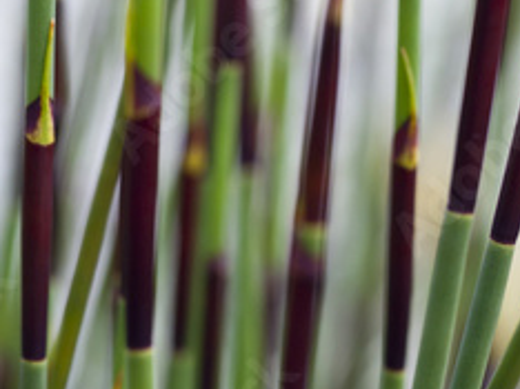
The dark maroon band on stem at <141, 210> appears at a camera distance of 31 cm.
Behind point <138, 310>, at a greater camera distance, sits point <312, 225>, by 5 cm.
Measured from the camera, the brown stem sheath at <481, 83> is 31 cm away.
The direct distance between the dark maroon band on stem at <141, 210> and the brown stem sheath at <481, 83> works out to 6 cm.
